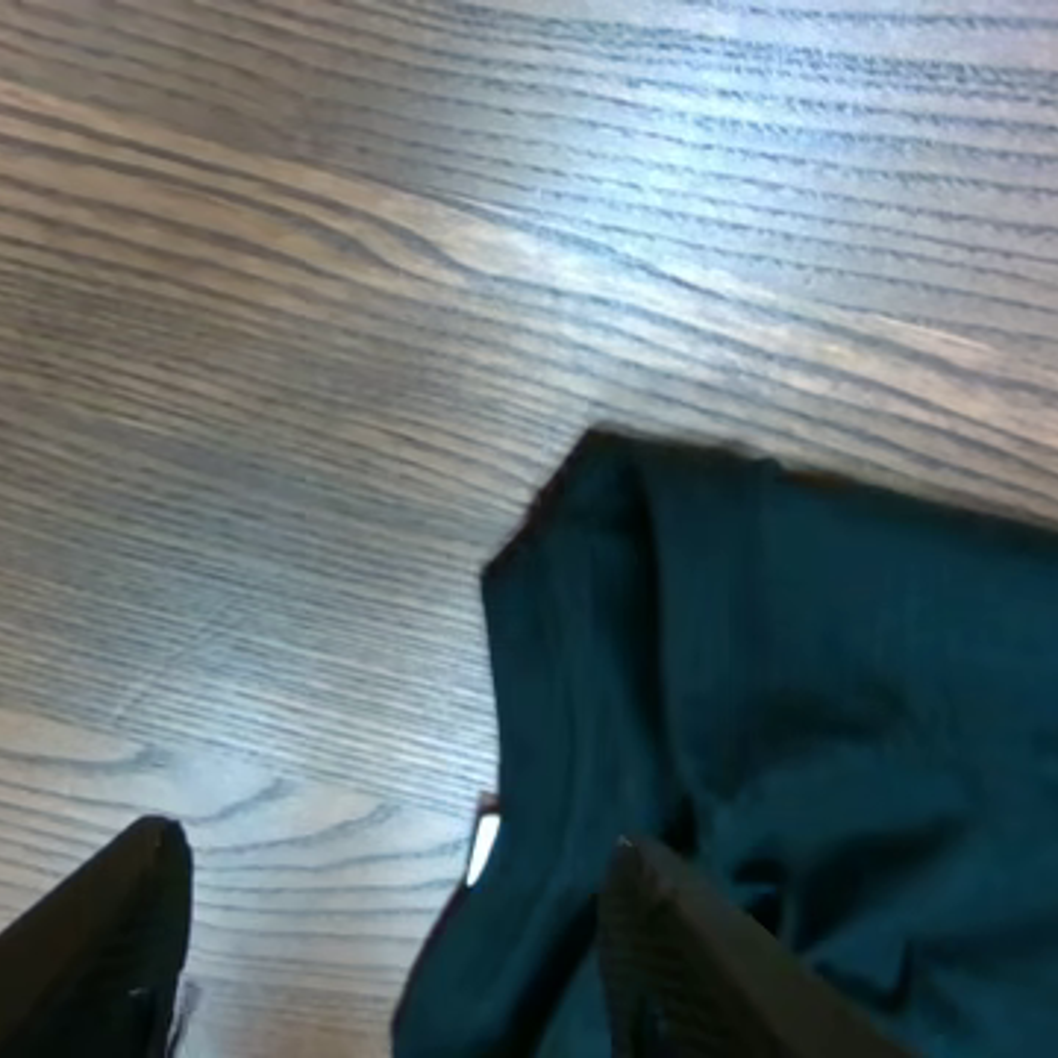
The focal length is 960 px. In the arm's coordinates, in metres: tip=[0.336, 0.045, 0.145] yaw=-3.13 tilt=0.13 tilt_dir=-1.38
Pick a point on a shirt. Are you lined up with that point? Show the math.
Shirt: at (930, 768)
Where the gripper would land: (415, 467)
Offset right in the image ≈ 0.144 m
Offset up in the image ≈ -0.084 m
Image right, in the arm's axes = (cos(yaw), sin(yaw)) = (cos(-3.13), sin(-3.13)) = (-1.000, -0.012)
Image up, in the arm's axes = (-sin(yaw), cos(yaw)) = (0.012, -1.000)
Move = offset right × image right + offset up × image up = 0.144 × (-1.000, -0.012) + (-0.084) × (0.012, -1.000) = (-0.145, 0.082) m
New position = tip + move = (0.336, 0.045) + (-0.145, 0.082) = (0.191, 0.127) m
Length of the move = √((-0.145)² + 0.082²) = 0.167 m
Lined up (within 0.02 m)? 0.167 ≥ 0.02, so no
